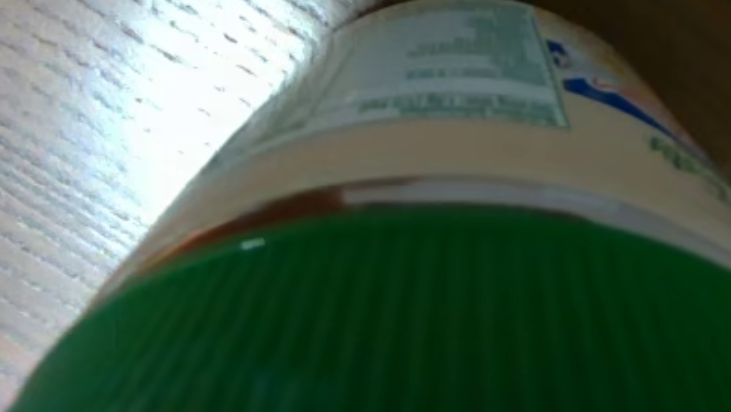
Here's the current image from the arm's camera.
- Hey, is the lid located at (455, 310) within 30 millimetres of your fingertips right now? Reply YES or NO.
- NO
